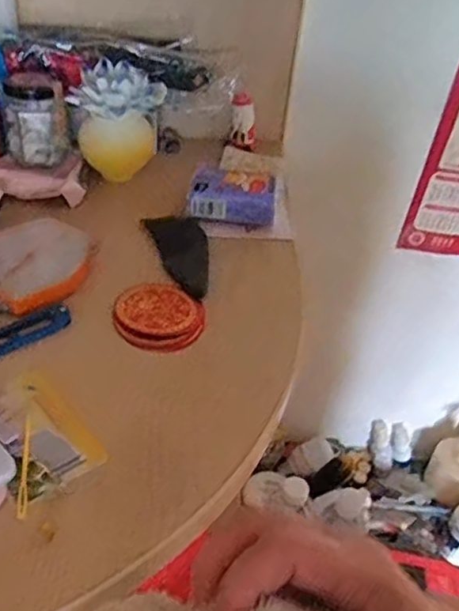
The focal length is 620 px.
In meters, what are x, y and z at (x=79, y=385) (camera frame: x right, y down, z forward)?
(-0.092, 0.049, 0.376)

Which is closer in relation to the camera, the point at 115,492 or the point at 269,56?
the point at 115,492

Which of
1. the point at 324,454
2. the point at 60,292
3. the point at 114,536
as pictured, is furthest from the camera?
the point at 324,454

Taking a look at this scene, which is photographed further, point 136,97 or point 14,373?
point 136,97

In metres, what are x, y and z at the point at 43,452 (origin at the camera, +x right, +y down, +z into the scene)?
(-0.102, 0.081, 0.332)

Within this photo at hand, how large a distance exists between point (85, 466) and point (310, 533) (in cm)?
14.5

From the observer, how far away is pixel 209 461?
0.338 m

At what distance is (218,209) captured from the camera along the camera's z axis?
1.727 ft

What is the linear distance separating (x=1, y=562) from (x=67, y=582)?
1.33 inches

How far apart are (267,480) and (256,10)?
625mm

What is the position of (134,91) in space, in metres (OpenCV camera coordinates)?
(-0.082, -0.183, 0.539)

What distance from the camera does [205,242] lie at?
512 millimetres

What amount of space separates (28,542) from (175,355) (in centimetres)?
15.2

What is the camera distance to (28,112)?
1.748 ft

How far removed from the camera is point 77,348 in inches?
15.76

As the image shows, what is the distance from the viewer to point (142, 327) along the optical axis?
42.1cm

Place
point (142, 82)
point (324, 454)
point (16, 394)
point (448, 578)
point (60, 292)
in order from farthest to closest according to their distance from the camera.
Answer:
1. point (324, 454)
2. point (448, 578)
3. point (142, 82)
4. point (60, 292)
5. point (16, 394)

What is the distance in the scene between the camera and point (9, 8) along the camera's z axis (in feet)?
1.846

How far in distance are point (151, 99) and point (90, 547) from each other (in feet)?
1.259

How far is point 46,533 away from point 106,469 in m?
0.046

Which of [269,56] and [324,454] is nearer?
[269,56]

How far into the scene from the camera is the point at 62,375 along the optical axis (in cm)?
38.1

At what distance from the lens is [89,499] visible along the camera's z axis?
0.314m
